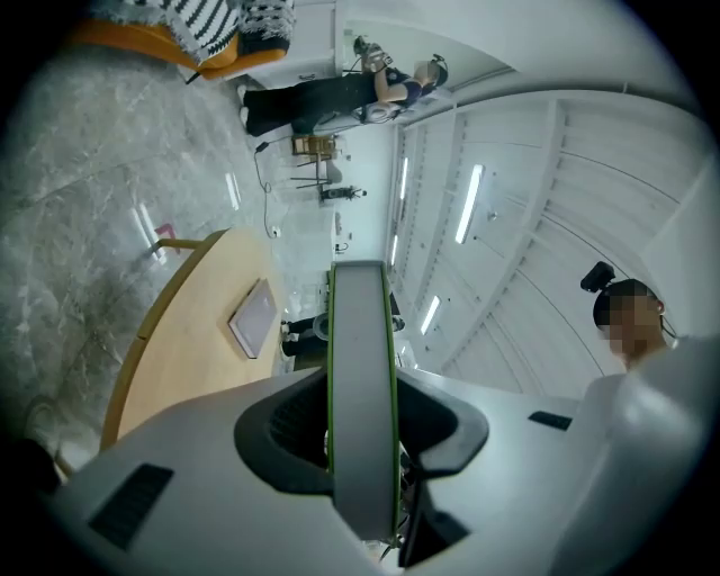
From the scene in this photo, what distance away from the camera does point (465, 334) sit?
248.0 cm

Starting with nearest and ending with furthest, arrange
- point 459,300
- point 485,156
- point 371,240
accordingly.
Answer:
point 485,156 < point 459,300 < point 371,240

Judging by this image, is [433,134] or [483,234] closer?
[483,234]

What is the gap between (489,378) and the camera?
2051 mm

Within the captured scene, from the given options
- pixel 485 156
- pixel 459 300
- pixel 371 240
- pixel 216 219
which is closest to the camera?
pixel 216 219

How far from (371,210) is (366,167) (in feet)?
4.552

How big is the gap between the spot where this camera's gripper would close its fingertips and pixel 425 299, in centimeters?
473.4

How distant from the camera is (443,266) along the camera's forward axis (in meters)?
3.533

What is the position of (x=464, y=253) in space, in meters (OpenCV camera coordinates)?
(1.933, -0.573, 2.813)

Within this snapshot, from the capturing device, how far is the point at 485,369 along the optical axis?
7.151ft

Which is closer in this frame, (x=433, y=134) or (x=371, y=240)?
(x=433, y=134)

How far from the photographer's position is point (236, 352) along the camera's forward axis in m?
0.478

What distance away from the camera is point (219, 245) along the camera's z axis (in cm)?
41.8

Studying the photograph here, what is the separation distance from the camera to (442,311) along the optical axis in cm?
361.3

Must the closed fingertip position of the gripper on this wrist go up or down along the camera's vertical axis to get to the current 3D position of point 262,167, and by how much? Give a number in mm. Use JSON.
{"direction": "up", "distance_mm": 1262}

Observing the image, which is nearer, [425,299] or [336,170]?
[336,170]

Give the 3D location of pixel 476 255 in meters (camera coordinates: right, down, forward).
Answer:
(1.962, -0.483, 2.493)

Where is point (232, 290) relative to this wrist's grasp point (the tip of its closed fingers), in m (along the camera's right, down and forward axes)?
(-0.420, -0.034, 0.373)

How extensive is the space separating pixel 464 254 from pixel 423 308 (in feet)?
7.123

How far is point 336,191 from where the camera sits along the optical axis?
4.895 meters

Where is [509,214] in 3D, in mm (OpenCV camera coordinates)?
(2002, -941, 1736)

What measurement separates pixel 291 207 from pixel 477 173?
9.127ft

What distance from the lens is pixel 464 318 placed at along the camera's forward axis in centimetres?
285.1

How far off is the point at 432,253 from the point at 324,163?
2.961 meters

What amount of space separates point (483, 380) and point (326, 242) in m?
3.533

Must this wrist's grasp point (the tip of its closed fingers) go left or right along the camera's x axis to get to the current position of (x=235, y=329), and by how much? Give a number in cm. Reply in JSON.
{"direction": "left", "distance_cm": 38.8}

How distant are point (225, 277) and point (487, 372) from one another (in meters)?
3.265
